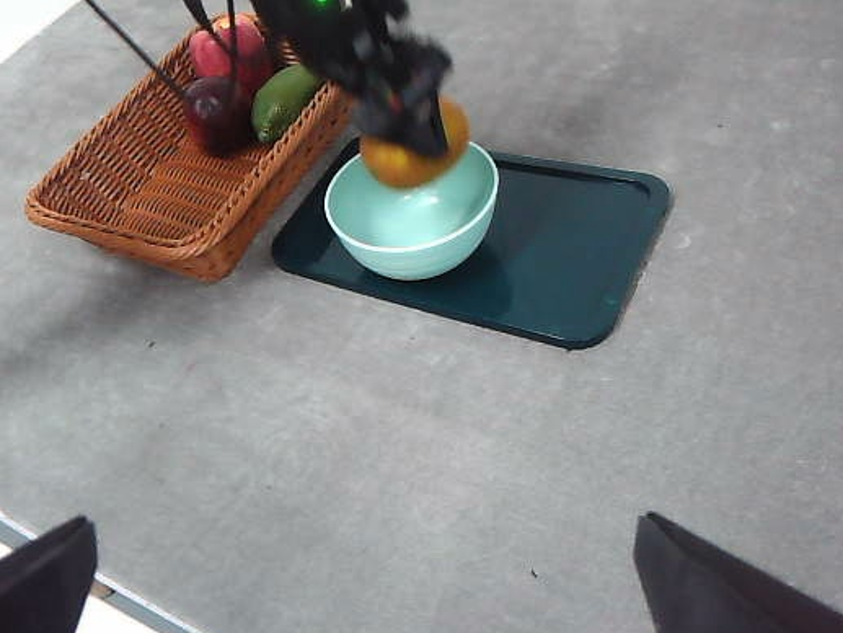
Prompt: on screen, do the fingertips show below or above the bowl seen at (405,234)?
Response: below

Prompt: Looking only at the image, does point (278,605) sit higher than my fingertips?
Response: no

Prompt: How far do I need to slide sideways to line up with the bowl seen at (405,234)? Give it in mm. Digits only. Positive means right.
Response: 30

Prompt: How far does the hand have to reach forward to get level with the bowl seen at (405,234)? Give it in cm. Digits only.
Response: 43.7

